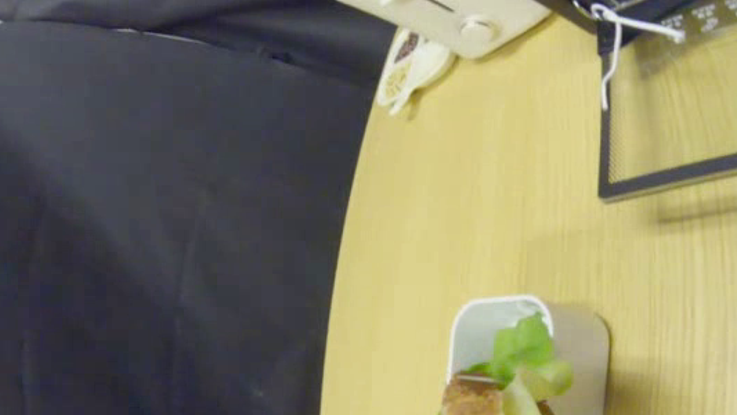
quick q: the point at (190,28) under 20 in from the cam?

no

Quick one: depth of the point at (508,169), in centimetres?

The camera is 29.5 cm from the point at (508,169).

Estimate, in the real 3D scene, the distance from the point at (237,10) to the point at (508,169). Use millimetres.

approx 668 mm

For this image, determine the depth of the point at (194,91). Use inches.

Close to 30.1 in.

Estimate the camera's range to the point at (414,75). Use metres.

Approximately 0.480 m.

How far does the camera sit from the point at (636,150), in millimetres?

Close to 199 mm.

